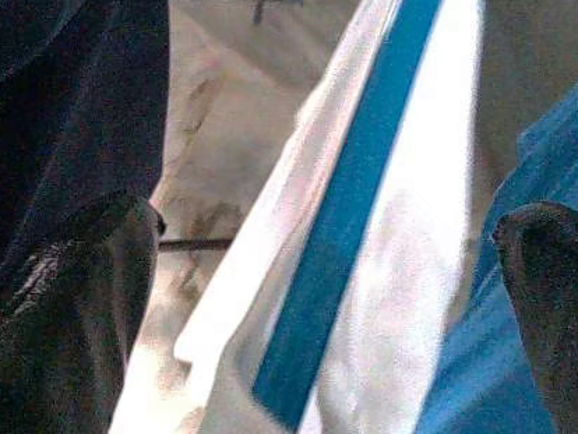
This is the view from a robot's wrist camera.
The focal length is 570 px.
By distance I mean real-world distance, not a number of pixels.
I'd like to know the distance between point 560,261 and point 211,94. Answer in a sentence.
The actual distance between point 560,261 and point 211,94 is close to 97.5 cm.
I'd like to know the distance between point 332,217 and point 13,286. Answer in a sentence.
The actual distance between point 332,217 and point 13,286 is close to 7.8 cm.
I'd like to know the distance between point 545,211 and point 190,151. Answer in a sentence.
The actual distance between point 545,211 and point 190,151 is close to 88.7 cm.
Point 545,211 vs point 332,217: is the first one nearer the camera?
yes
